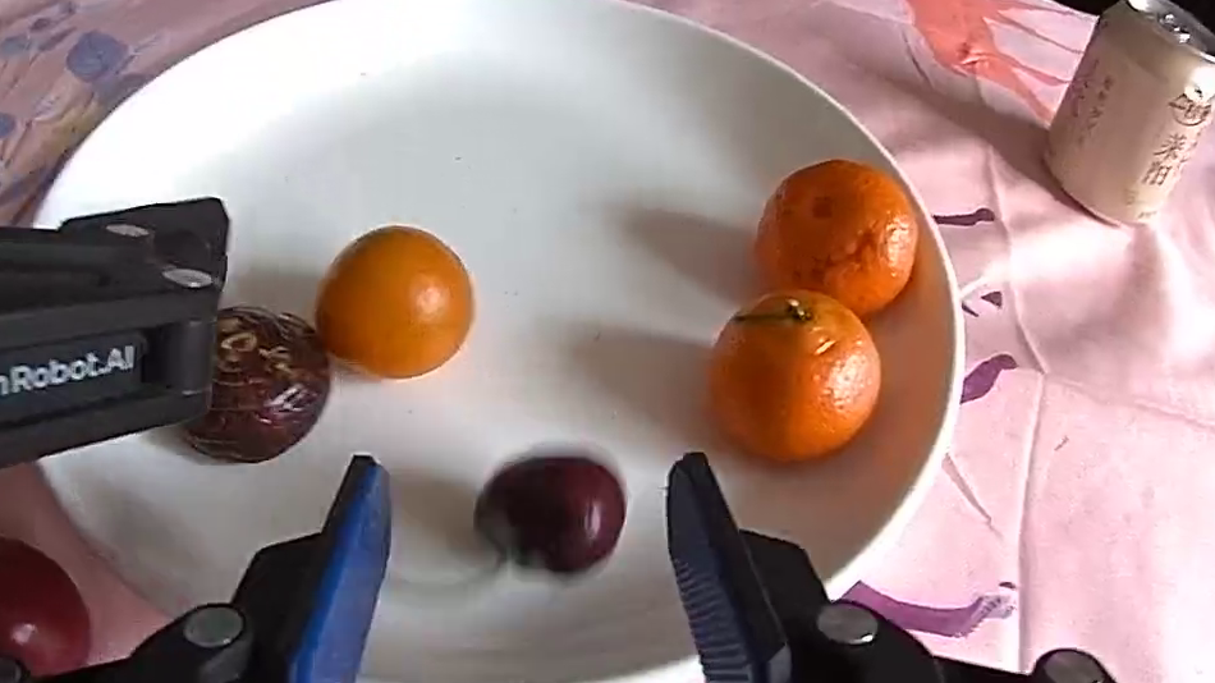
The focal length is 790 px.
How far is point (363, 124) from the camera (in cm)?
27.0
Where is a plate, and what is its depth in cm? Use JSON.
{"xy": [597, 155], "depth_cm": 26.7}
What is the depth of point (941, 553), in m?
0.17
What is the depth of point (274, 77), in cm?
26.4
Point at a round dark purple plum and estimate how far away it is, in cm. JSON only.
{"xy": [548, 513], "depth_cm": 14.6}
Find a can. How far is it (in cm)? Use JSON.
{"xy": [1145, 91], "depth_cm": 23.4}
